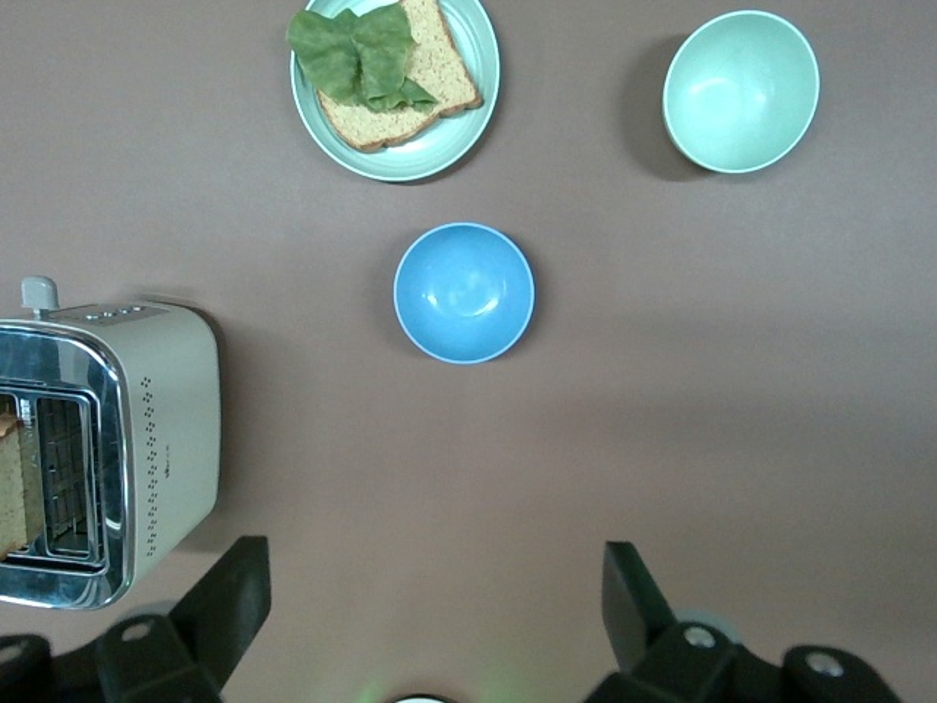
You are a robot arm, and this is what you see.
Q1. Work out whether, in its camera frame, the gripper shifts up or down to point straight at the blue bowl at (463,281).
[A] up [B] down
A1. [A]

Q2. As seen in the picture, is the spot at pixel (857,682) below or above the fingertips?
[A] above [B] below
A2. [B]

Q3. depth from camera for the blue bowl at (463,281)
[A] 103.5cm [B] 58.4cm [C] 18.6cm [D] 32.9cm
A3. [B]

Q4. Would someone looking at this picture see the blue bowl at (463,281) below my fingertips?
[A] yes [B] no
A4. [B]

